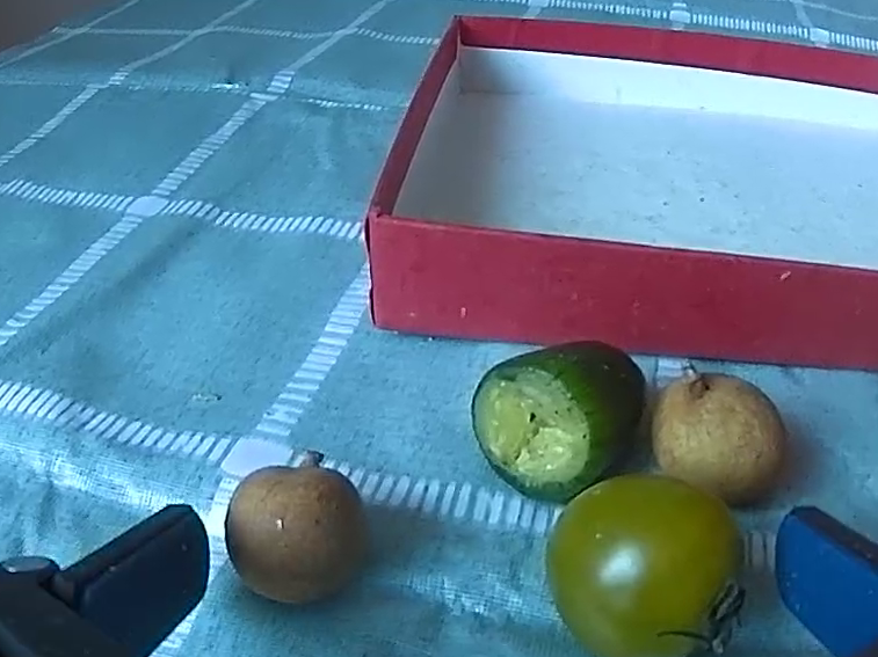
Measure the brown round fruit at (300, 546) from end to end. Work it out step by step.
True size: about 2.5 cm
Opposite edges: (276, 466), (317, 600)
Apparent size = sqrt((317 - 276)^2 + (600 - 466)^2) = 140 px
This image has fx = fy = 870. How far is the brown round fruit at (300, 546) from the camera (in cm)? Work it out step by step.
Distance from the camera = focal length * true size / apparent size = 870 * 2.5 / 140 = 15.5 cm
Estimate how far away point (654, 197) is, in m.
0.292
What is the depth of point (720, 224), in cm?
27.9
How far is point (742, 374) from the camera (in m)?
0.216
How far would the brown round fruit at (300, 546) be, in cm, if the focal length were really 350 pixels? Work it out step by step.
Distance from the camera = focal length * true size / apparent size = 350 * 2.5 / 140 = 6.2 cm
